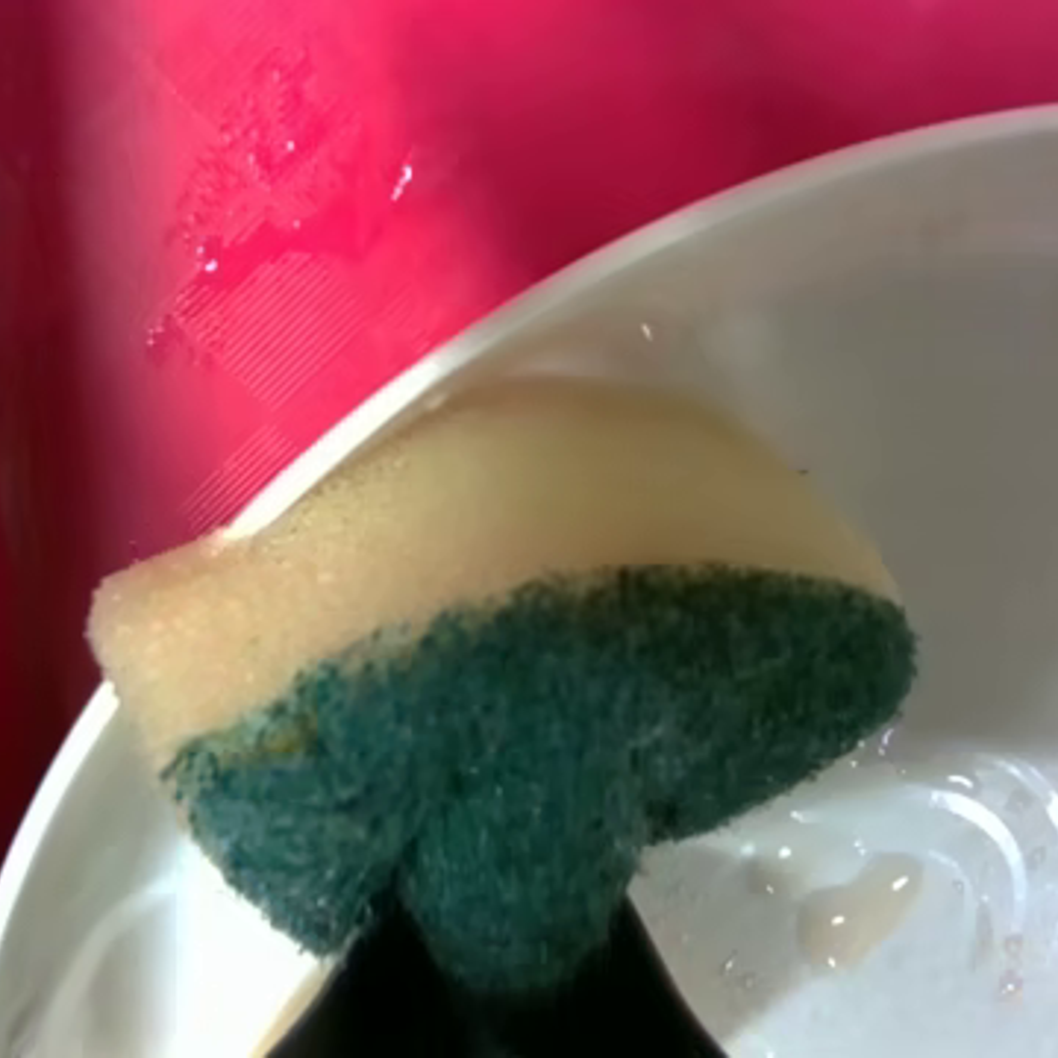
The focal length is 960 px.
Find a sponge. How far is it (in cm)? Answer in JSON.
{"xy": [553, 636], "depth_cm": 6.2}
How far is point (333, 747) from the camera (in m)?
0.061
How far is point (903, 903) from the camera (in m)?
0.107
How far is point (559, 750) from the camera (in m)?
0.064
